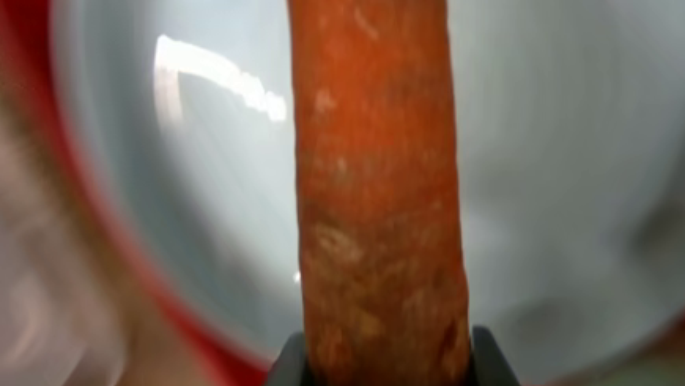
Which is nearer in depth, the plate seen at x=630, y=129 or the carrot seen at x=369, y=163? the carrot
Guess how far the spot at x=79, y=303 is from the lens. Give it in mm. approximately 188mm
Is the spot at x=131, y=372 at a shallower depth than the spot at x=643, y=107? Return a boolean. false
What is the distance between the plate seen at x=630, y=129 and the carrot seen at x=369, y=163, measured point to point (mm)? approximately 103mm
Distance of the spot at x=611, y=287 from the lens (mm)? approximately 154mm
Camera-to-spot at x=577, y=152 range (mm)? approximately 142mm
